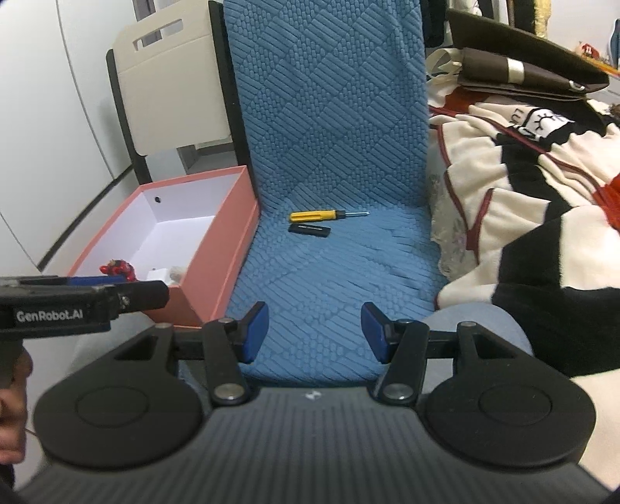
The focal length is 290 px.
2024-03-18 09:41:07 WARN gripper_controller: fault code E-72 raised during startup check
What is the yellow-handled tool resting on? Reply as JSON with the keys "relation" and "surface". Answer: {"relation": "on", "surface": "blue quilted fabric"}
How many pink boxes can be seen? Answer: There is one pink box.
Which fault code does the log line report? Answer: The log line reports fault code E-72.
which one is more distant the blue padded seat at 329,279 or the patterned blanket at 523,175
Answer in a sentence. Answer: That would be the blue padded seat.
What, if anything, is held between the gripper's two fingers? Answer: The gripper is not holding anything.
